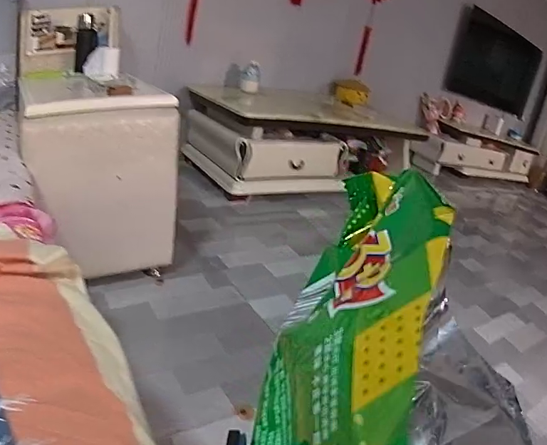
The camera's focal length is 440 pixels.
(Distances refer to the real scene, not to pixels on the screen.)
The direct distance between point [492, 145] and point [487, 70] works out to 0.7 m.
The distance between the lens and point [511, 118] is 4.2 m.
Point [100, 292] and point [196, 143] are 1.3 m apart.
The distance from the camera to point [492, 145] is 3.8 m.
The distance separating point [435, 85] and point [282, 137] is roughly 2.0 m.
